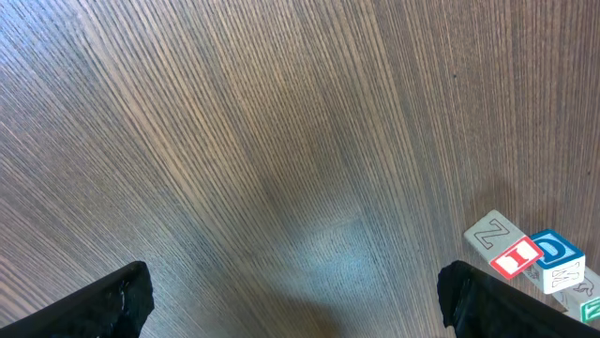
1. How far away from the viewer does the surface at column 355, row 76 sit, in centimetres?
16.2cm
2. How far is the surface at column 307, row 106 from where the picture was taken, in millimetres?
167mm
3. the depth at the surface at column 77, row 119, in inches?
6.1in
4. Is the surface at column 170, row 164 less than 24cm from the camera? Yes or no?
yes
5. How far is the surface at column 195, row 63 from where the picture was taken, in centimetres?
15.0cm
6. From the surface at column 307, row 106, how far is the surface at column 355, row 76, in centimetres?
3.0cm
